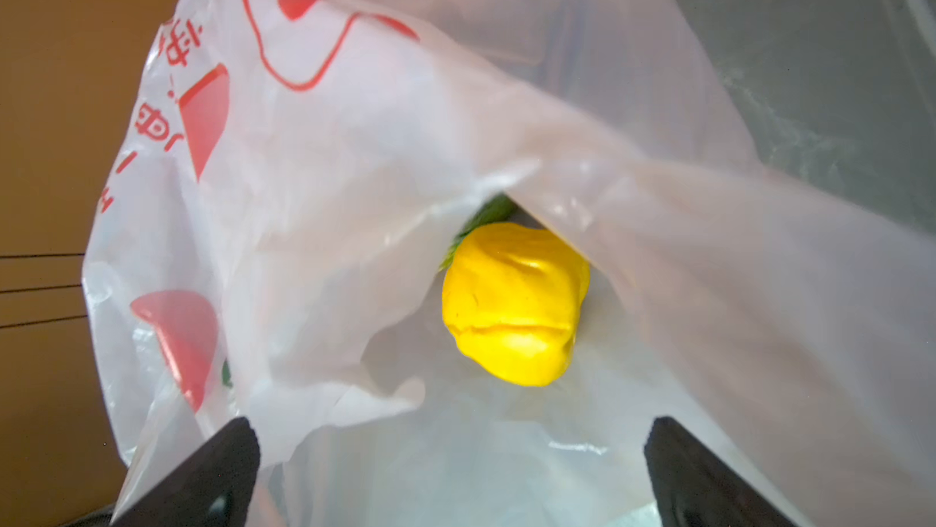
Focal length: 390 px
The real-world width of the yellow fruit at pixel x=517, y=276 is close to 6.4 centimetres.
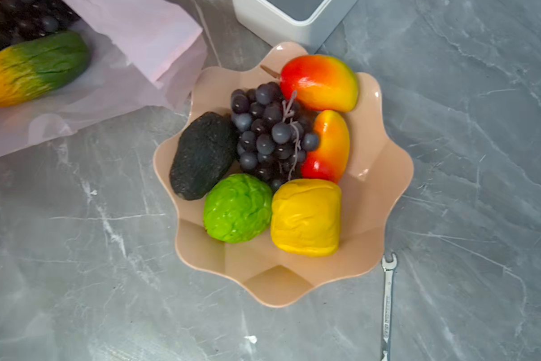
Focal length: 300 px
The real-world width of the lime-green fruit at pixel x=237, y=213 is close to 6.4 centimetres.
